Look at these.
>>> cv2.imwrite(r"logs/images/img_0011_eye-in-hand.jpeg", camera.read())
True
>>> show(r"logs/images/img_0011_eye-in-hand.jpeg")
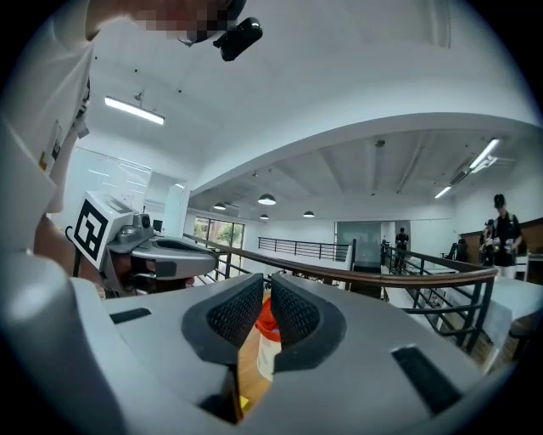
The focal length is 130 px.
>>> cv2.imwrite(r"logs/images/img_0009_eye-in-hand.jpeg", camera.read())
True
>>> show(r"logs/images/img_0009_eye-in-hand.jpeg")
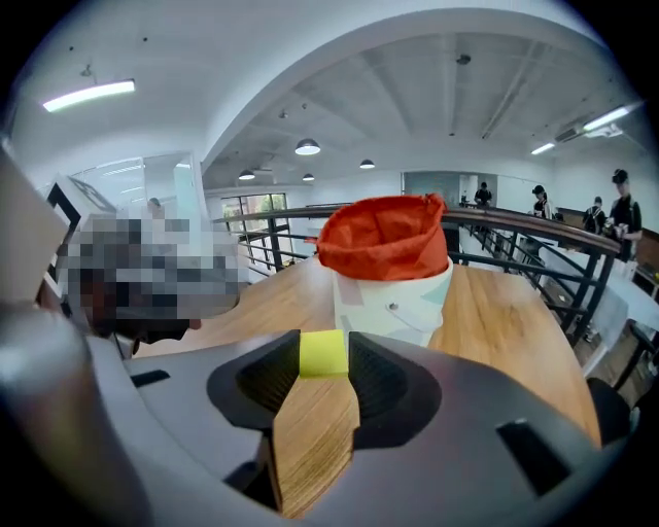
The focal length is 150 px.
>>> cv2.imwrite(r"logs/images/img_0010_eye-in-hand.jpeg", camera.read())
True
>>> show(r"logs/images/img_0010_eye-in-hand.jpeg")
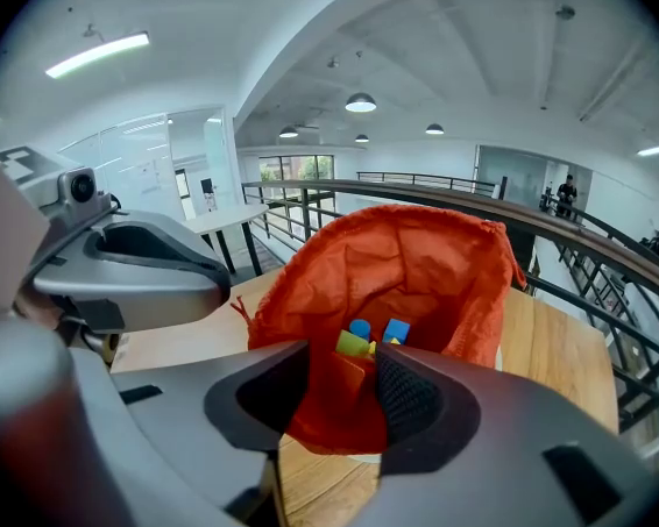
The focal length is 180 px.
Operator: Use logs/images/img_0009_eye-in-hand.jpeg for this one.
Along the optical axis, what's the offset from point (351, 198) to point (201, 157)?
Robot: Around -16 ft
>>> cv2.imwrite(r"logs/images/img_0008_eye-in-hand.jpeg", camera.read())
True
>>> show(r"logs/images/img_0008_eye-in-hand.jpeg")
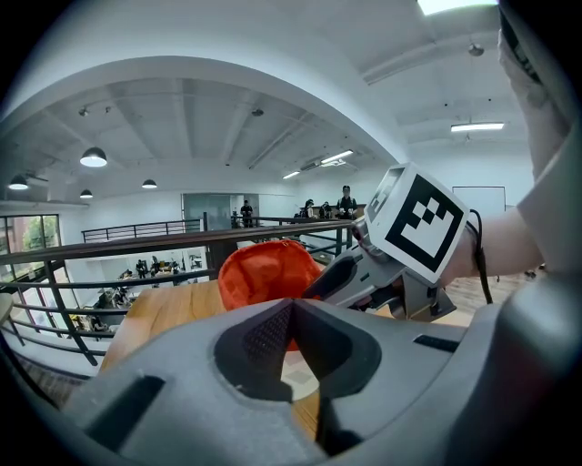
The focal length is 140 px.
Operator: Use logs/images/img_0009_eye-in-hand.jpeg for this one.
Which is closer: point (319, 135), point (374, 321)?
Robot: Point (374, 321)
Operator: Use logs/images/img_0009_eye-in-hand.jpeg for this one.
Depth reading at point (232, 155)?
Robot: Around 15 ft
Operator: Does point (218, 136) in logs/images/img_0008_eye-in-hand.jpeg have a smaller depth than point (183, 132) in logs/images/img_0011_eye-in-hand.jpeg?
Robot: No
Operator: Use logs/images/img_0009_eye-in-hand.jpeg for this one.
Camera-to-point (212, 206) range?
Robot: Around 17 ft
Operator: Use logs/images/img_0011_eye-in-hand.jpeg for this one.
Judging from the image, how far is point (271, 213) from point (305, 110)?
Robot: Around 24 ft
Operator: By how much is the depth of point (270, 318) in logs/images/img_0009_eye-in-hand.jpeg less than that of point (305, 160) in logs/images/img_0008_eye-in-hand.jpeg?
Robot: 17 ft
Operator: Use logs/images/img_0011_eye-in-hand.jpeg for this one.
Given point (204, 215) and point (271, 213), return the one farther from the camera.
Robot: Point (271, 213)
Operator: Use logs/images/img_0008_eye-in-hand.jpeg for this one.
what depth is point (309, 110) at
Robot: Around 4 ft
